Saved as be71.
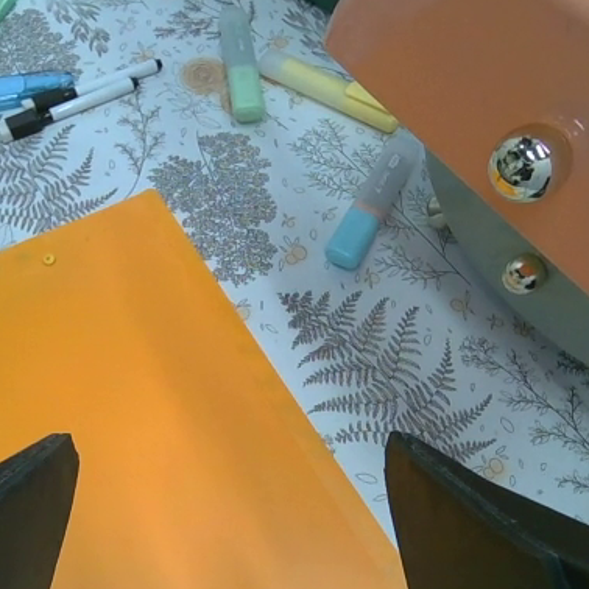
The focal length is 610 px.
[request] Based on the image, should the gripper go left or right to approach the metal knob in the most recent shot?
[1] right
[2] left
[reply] [1]
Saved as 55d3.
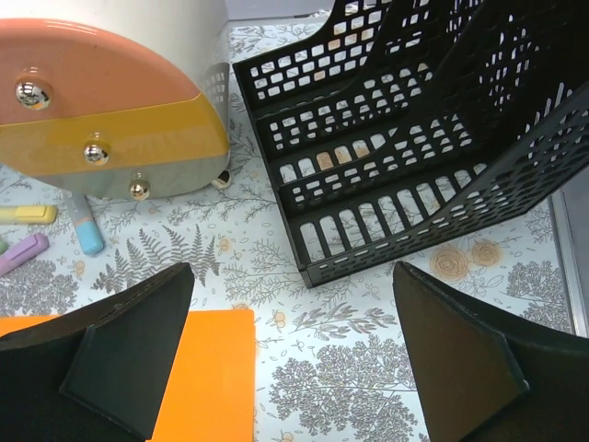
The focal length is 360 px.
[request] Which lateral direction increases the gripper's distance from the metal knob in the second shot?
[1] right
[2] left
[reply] [1]
